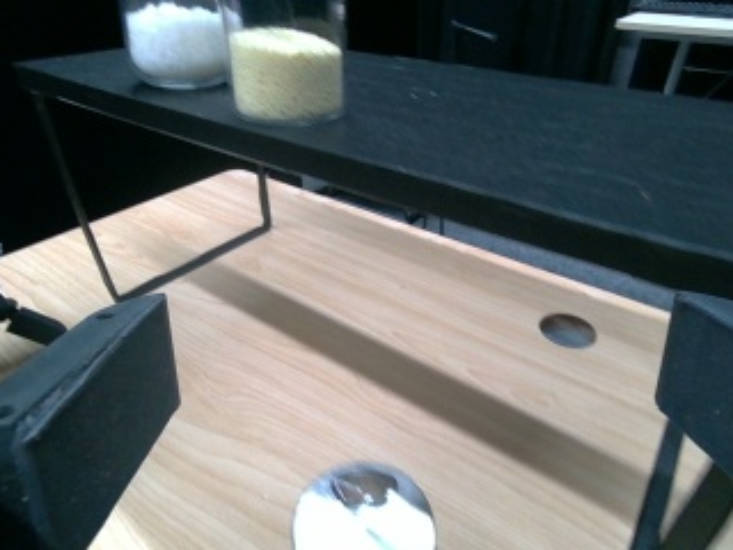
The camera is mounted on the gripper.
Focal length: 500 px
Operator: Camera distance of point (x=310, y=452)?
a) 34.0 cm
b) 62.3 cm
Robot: a
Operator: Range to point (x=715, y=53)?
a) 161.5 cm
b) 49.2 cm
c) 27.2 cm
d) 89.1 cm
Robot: a
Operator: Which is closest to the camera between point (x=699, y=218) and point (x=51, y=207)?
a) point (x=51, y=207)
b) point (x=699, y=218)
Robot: b
